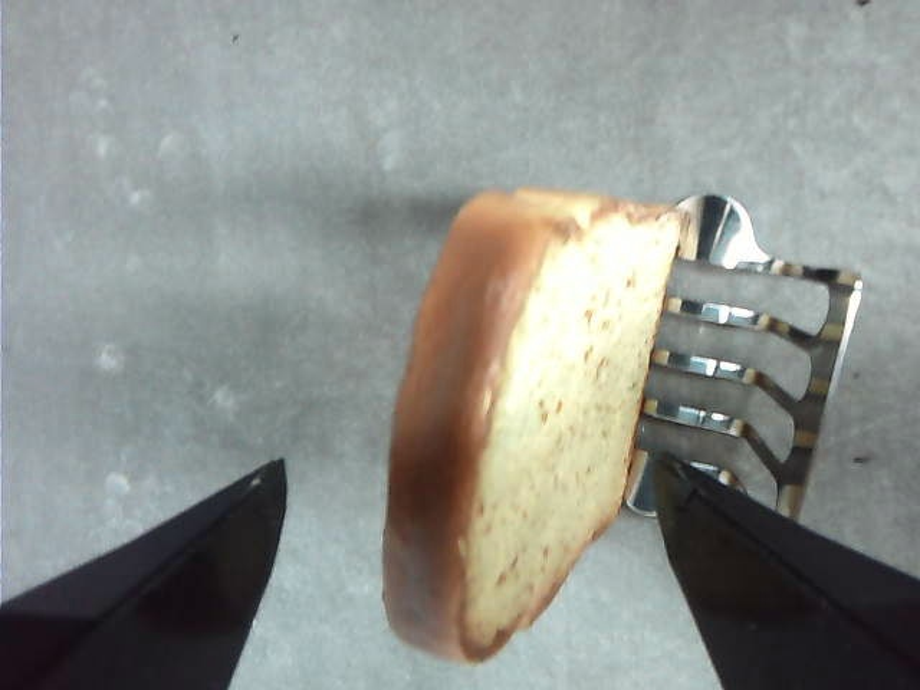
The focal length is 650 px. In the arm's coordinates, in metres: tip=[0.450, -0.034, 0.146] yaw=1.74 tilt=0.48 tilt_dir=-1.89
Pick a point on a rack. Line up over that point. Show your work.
Rack: at (748, 367)
Where the gripper would land: (470, 477)
Error right in the picture ≈ 0.047 m
Error up in the picture ≈ 0.004 m
Picture right, in the arm's axes = (cos(yaw), sin(yaw)) = (cos(1.74), sin(1.74)) = (-0.168, 0.986)
Picture up, in the arm's axes = (-sin(yaw), cos(yaw)) = (-0.986, -0.168)
Move = error right × picture right + error up × picture up = 0.047 × (-0.168, 0.986) + 0.004 × (-0.986, -0.168) = (-0.012, 0.046) m
Goal = tip + move = (0.450, -0.034) + (-0.012, 0.046) = (0.438, 0.012) m
Length of the move = √((-0.012)² + 0.046²) = 0.048 m
Lined up to begin with (within 0.02 m)? 0.048 ≥ 0.02, so no
